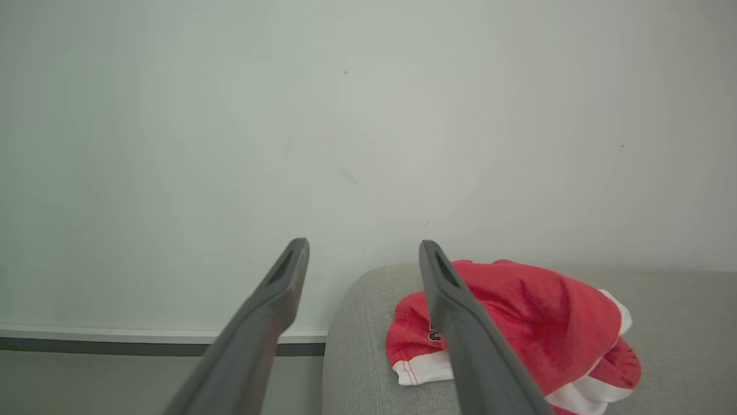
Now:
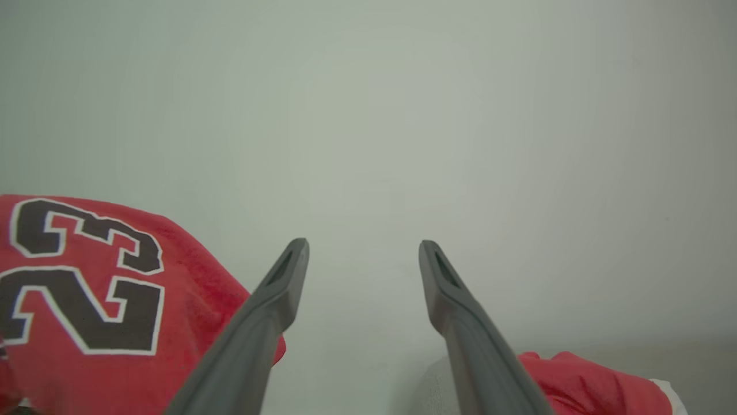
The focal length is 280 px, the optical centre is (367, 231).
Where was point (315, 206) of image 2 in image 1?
[227, 74]
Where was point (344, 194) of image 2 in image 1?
[268, 62]
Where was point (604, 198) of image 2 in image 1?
[562, 117]
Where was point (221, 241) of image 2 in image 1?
[95, 112]
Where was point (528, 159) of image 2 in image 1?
[496, 54]
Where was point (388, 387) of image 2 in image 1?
[314, 300]
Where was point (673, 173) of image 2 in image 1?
[632, 100]
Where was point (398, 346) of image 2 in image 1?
[326, 258]
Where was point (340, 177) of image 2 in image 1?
[263, 37]
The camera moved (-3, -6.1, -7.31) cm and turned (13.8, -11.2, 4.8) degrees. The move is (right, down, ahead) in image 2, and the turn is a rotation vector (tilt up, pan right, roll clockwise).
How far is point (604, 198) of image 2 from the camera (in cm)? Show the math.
In image 1: (562, 117)
Lens distortion: too large to triangulate
Depth by eye ≈ 52.7 cm
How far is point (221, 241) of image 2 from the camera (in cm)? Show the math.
In image 1: (95, 112)
Lens distortion: too large to triangulate
Depth by eye ≈ 57.5 cm
